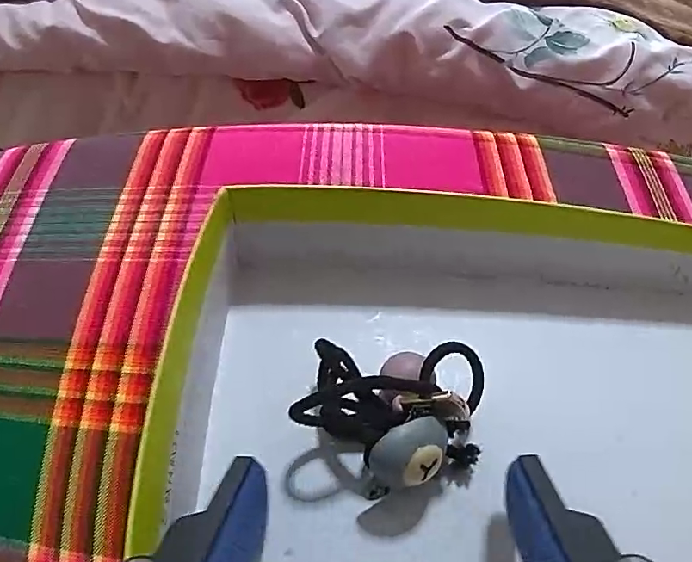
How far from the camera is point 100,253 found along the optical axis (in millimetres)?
175

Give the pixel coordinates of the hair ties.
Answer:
(388, 416)

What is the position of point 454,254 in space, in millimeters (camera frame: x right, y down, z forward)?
(33, -8, 160)

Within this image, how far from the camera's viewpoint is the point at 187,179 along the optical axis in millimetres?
198

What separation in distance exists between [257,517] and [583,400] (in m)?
0.099

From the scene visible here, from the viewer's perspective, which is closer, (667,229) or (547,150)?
(667,229)

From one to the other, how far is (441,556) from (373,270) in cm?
8.6

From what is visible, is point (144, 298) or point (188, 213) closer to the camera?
point (144, 298)

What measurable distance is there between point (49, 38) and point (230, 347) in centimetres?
42.6

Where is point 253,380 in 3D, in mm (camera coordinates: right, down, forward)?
(-26, 28, 146)

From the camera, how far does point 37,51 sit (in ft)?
1.320

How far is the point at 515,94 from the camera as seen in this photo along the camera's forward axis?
0.436 meters

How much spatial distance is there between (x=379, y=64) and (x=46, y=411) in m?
0.387

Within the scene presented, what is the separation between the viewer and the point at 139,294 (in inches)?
6.47

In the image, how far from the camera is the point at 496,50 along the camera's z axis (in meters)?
0.424

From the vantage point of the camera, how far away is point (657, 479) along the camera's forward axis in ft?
0.417

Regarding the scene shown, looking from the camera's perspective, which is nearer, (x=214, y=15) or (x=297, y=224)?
(x=297, y=224)

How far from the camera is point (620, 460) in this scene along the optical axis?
131mm
